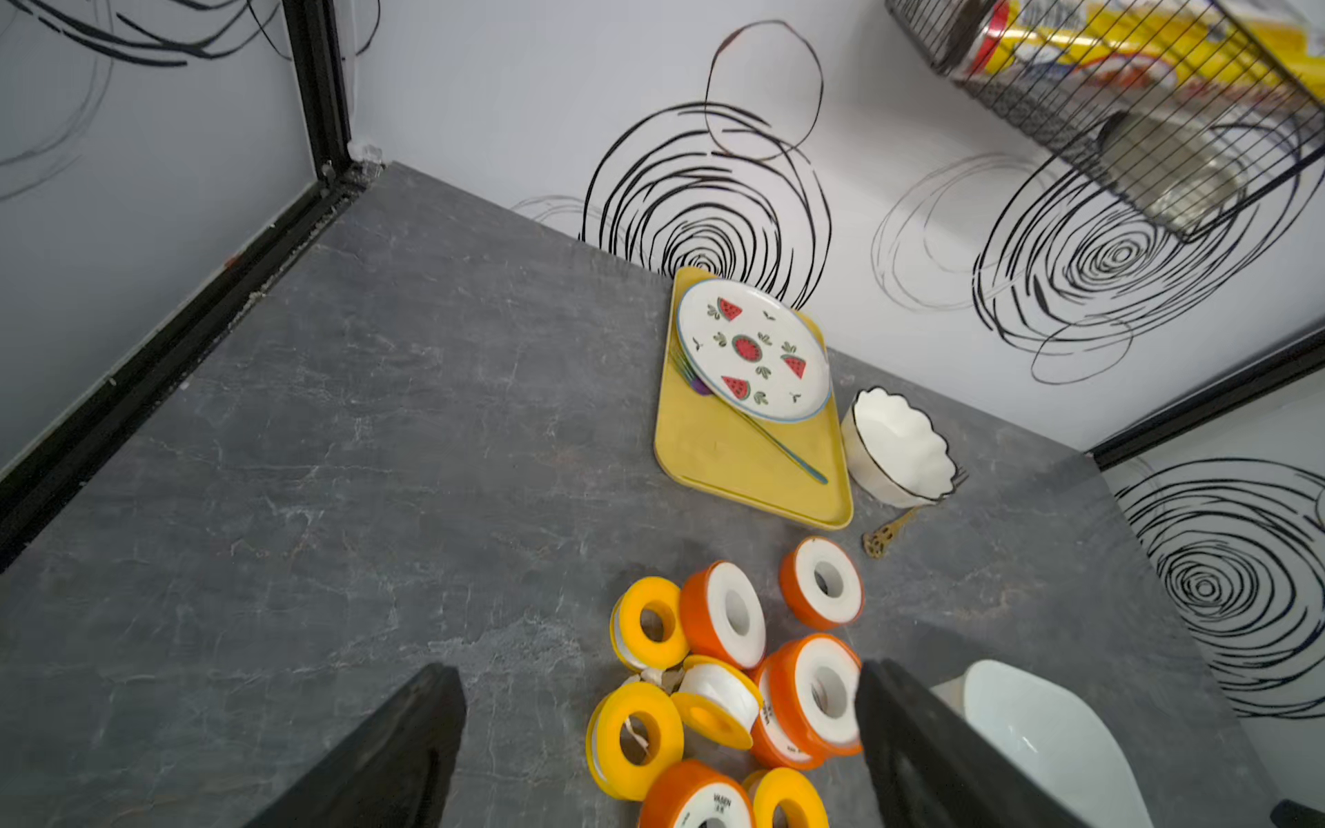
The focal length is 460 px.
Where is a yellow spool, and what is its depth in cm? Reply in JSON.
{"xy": [642, 700], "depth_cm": 30.0}
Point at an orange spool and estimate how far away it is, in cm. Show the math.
Pixel: (692, 795)
Opposite edges: (648, 793), (747, 793)
Apparent size = 747 − 648 = 99 px
Actual size ≈ 6.0 cm
Depth = focal length × actual size / apparent size = 460 × 6.0 / 99 = 27.9 cm
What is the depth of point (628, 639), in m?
0.316
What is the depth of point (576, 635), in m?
0.328
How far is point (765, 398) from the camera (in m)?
0.522
